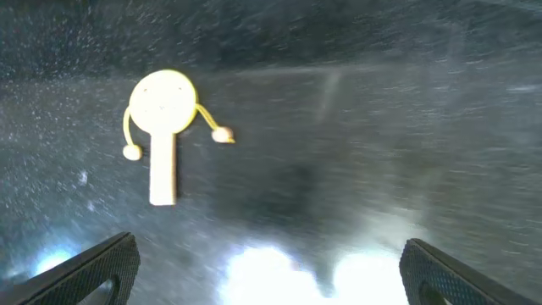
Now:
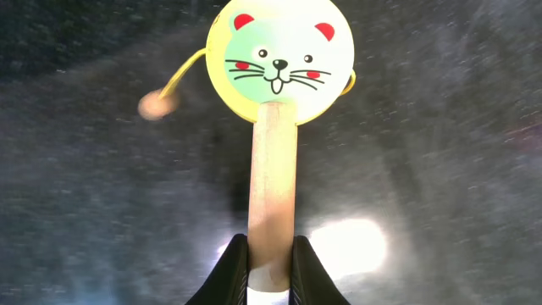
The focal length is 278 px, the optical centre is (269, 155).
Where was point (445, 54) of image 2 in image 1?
out of view
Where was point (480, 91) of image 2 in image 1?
out of view
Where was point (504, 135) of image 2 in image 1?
out of view
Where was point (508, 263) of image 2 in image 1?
out of view
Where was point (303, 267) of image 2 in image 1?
on the gripper
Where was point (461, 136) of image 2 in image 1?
out of view
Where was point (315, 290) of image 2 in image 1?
on the gripper
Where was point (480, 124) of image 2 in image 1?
out of view
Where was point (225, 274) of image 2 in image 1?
on the gripper
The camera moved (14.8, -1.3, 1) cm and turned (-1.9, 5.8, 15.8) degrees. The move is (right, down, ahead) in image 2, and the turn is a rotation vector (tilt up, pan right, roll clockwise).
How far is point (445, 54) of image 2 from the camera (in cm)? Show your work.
Match in image 1: out of view, so can't triangulate
Depth by eye ≈ 20.0 cm
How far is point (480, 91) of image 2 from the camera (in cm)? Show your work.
Match in image 1: out of view, so can't triangulate
Depth by eye ≈ 19.8 cm
